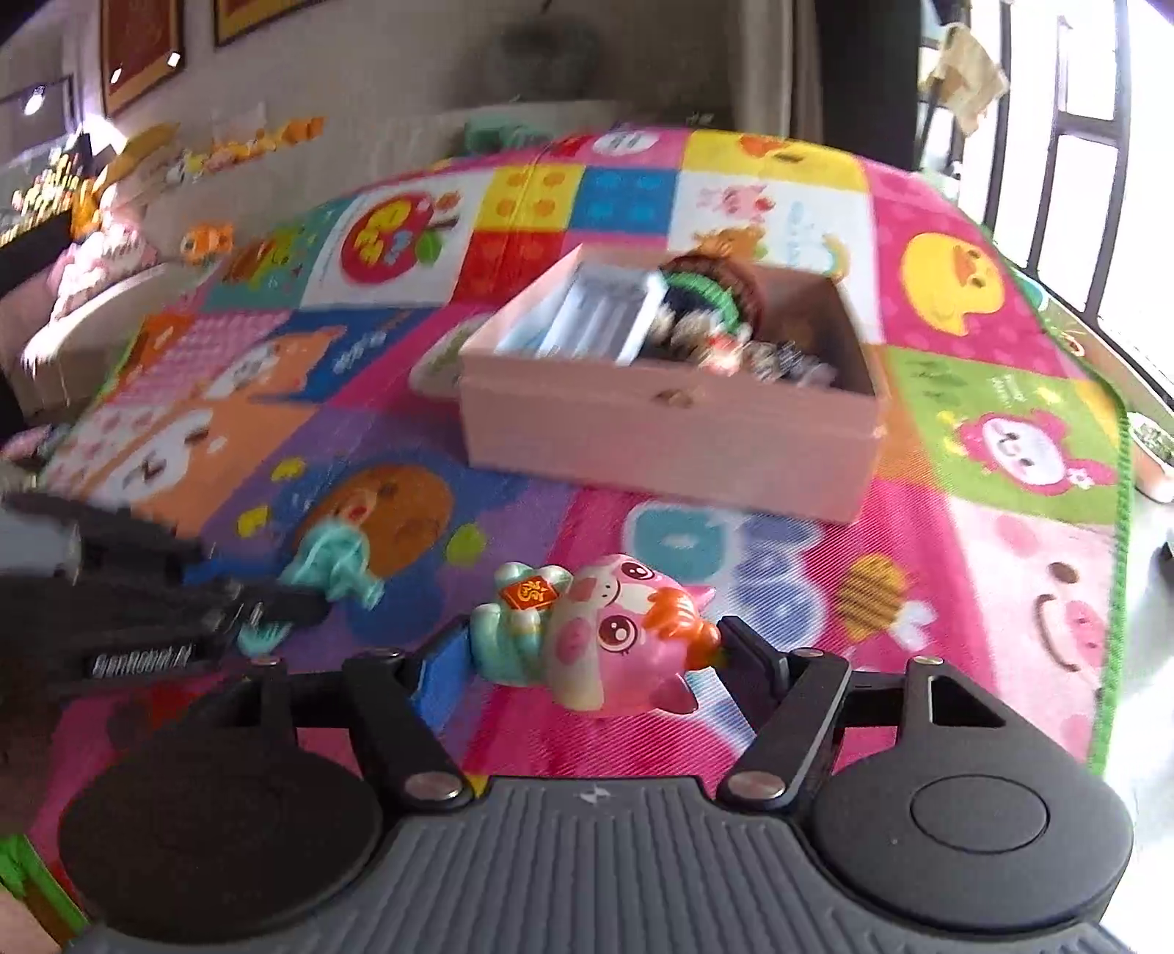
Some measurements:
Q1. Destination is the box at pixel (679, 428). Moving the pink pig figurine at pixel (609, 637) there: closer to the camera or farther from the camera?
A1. farther

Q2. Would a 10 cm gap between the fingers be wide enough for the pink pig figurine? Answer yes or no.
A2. Yes.

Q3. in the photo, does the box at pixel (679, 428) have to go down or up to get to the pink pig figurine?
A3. down

